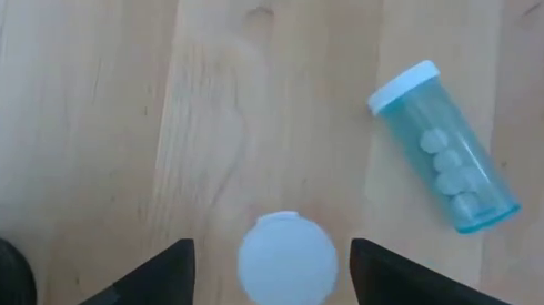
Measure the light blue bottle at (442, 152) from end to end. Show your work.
True size ≈ 6.1 cm
Edge pixels: (397, 77), (487, 226)
Size in pixels = √((487 - 397)² + (226 - 77)²) = 174 px
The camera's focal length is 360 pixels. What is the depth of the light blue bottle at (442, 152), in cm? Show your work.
Distance = focal length × true size / size in pixels = 360 × 6.1 / 174 = 12.6 cm
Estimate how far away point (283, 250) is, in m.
0.094
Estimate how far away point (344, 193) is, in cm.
15.0
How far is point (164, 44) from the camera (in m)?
0.170
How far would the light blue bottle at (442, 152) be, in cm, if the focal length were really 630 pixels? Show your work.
Distance = focal length × true size / size in pixels = 630 × 6.1 / 174 = 22.1 cm
